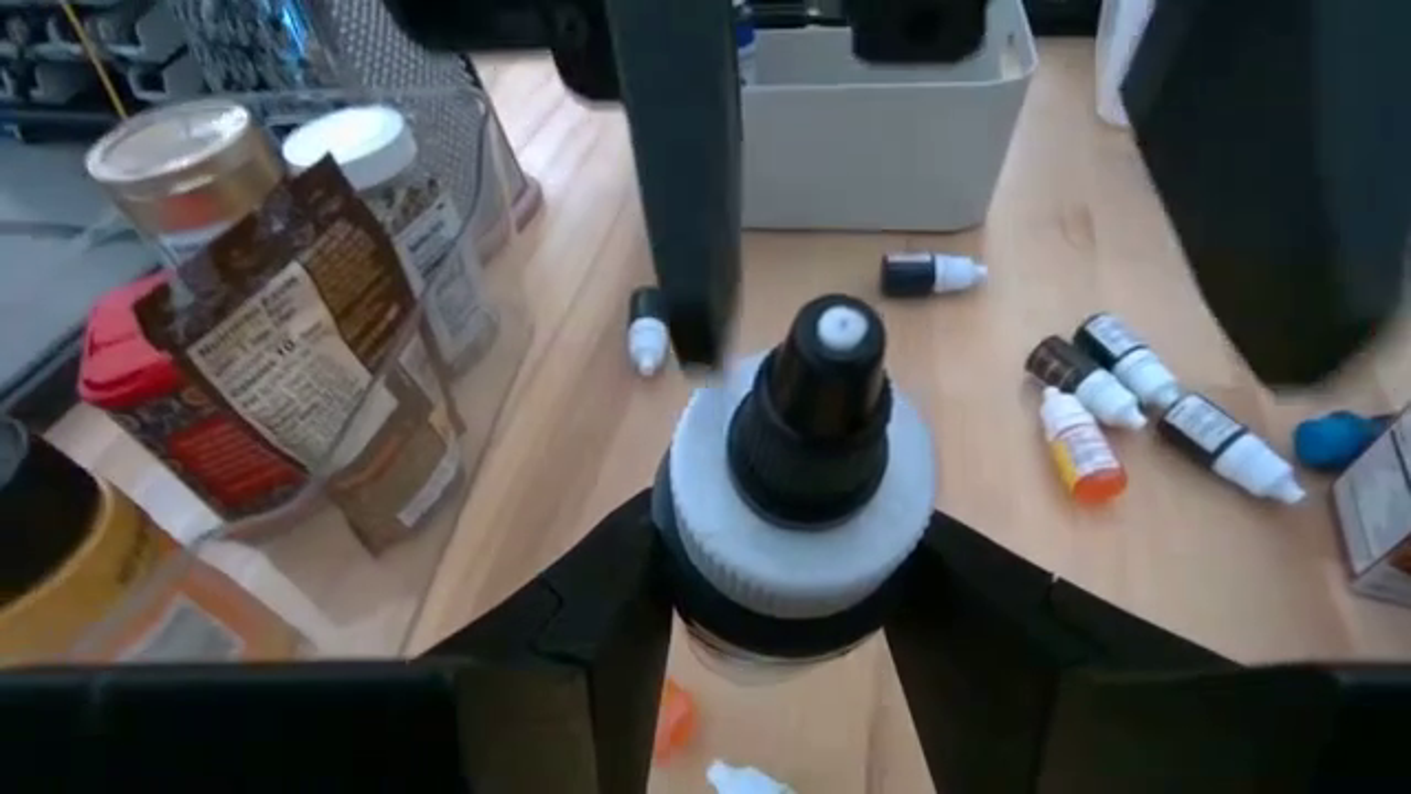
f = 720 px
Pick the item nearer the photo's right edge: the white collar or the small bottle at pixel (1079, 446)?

the small bottle

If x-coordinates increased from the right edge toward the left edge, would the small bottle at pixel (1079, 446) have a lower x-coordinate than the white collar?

yes

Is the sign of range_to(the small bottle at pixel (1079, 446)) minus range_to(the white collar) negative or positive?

positive

